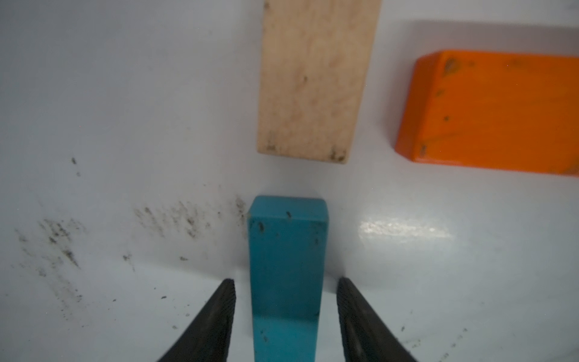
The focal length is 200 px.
| the teal block seen at column 287, row 244 up/down from approach axis (gripper frame) | up by 3.4 cm |
